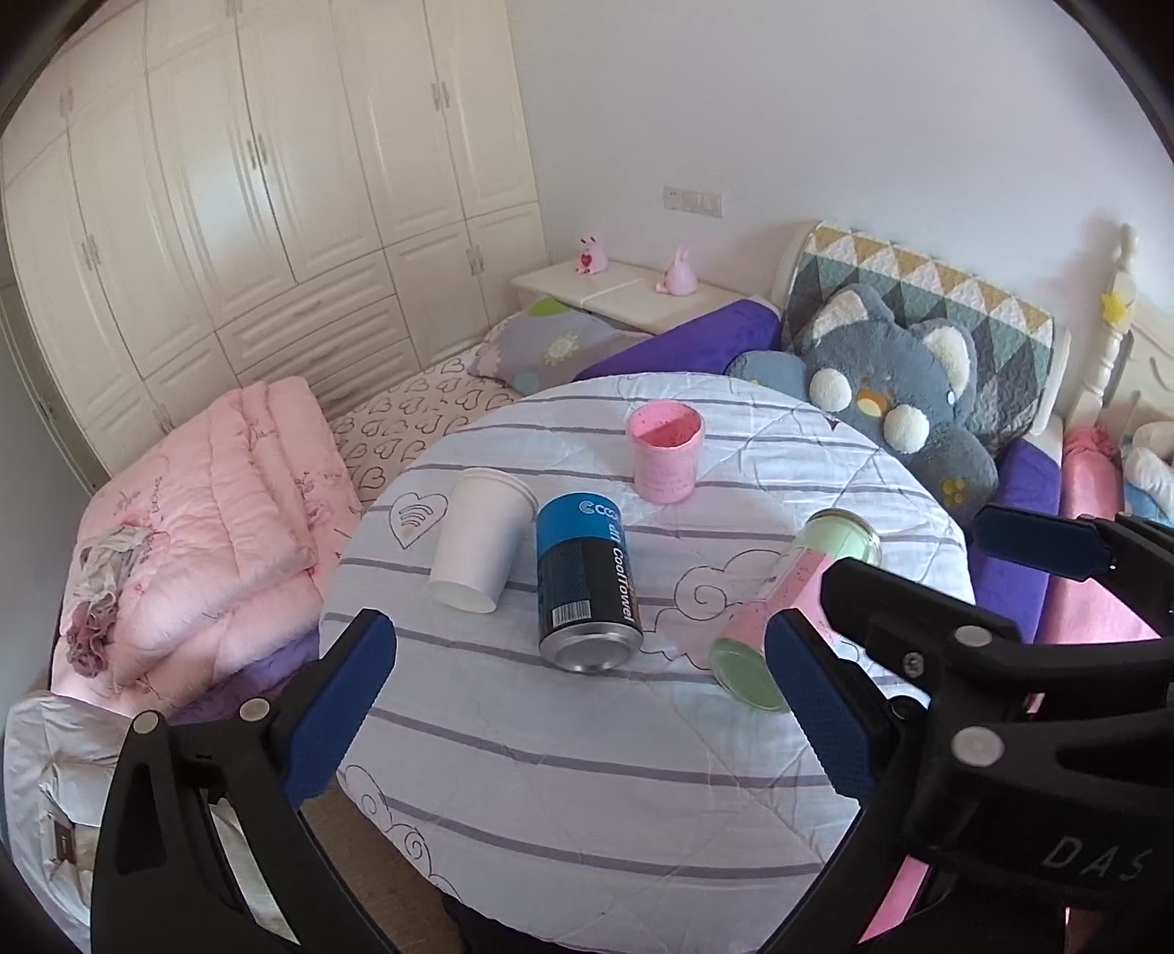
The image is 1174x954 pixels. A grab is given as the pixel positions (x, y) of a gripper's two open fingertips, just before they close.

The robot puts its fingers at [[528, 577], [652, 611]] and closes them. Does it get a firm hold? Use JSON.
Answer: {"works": true}

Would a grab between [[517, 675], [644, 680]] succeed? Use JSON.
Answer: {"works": false, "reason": "misses"}

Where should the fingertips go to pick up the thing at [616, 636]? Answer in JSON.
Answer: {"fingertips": [[526, 589], [646, 575]]}

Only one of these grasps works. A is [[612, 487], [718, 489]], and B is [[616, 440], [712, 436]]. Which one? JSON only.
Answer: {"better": "B", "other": "slips"}

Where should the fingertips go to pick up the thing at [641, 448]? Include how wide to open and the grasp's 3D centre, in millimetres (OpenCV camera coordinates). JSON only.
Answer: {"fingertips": [[616, 450], [715, 451]], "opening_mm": 85, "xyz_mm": [77, -28, 384]}

